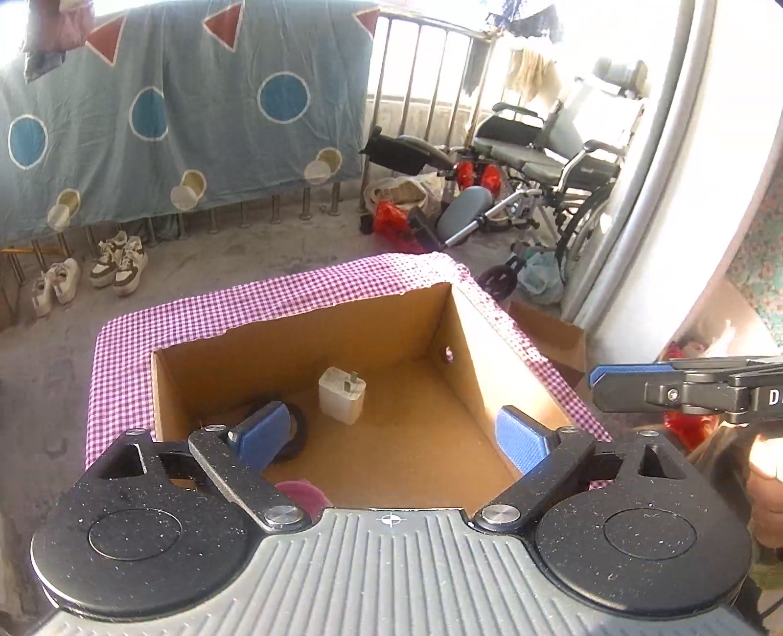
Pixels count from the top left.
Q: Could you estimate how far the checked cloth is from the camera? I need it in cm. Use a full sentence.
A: The checked cloth appears at a camera distance of 36.1 cm.
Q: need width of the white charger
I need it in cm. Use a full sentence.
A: Side to side, the width of the white charger is about 4.3 cm.
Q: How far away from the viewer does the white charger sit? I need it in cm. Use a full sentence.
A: The white charger has a depth from the camera of 32.5 cm.
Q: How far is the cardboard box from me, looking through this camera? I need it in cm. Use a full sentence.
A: The distance between the lens and the cardboard box is 35.5 cm.
